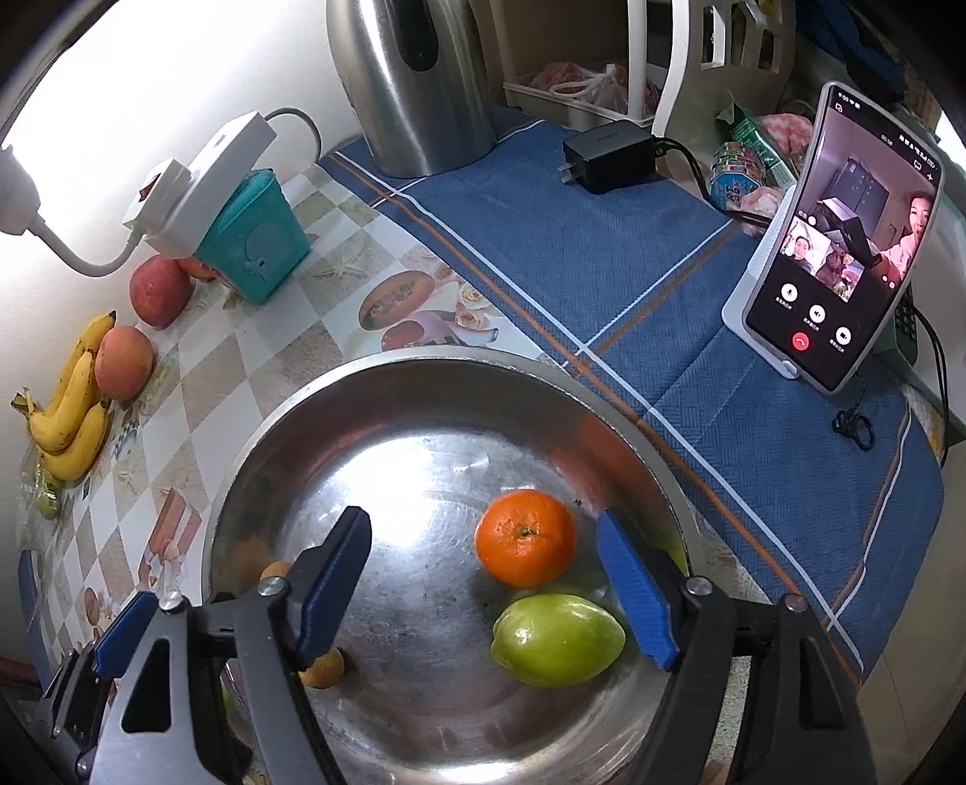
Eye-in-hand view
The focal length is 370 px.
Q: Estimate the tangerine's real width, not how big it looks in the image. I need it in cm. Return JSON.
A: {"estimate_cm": 3.9}
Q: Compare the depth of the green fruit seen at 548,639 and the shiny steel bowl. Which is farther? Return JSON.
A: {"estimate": "shiny steel bowl"}
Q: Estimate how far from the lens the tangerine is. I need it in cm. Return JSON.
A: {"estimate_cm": 12.9}
